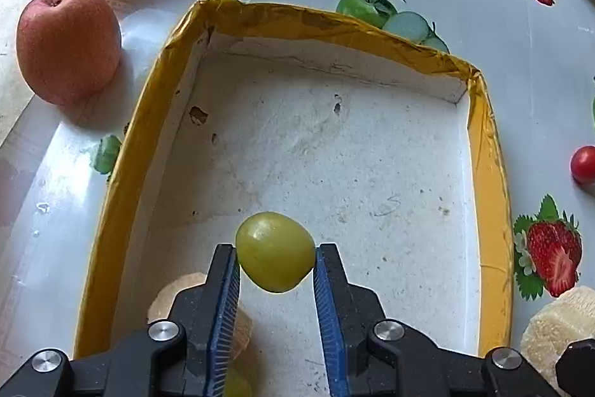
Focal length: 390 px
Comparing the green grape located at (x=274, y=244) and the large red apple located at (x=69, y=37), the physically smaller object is the green grape.
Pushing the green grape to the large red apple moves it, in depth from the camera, farther
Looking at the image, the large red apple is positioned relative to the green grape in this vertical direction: up.
